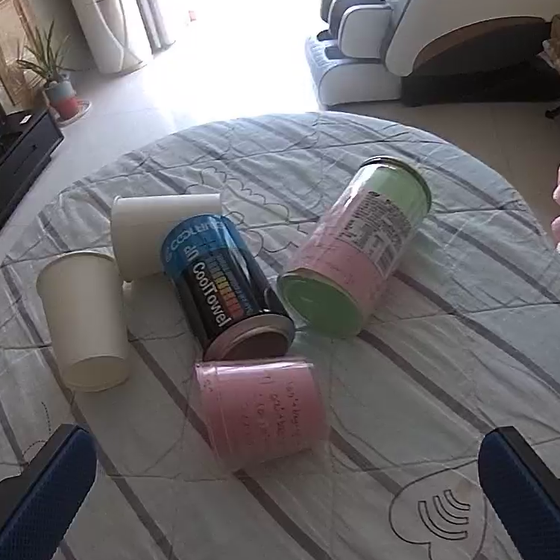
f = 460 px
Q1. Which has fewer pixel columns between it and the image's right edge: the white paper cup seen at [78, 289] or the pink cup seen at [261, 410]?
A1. The pink cup

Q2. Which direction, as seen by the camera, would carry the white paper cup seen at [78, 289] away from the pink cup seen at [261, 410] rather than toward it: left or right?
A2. Left

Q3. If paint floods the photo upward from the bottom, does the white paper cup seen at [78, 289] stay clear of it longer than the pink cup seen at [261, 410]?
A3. Yes

